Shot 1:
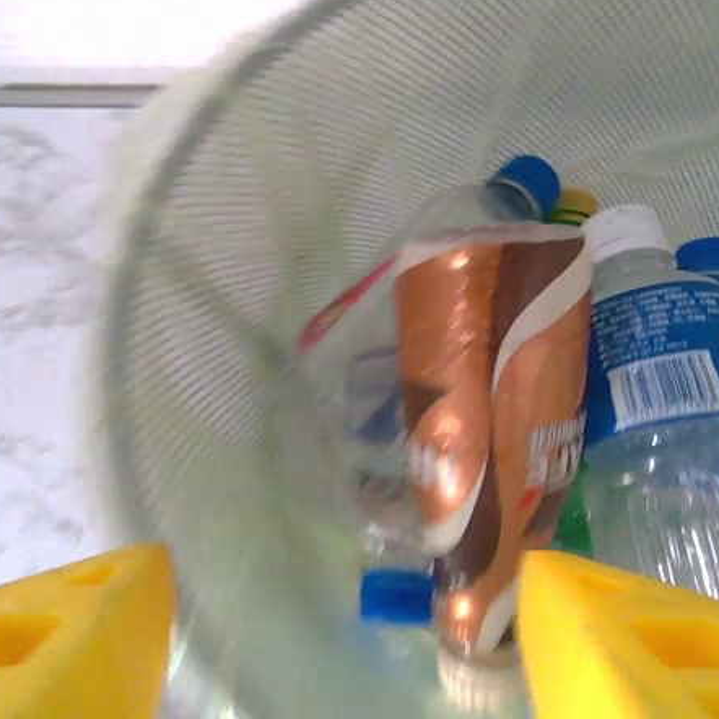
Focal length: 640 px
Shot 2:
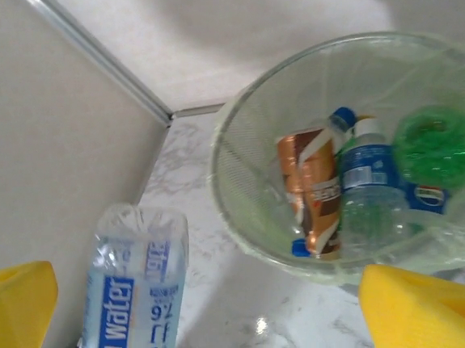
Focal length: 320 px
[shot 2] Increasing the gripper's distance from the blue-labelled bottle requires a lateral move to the right.
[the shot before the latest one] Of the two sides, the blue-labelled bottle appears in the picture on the right.
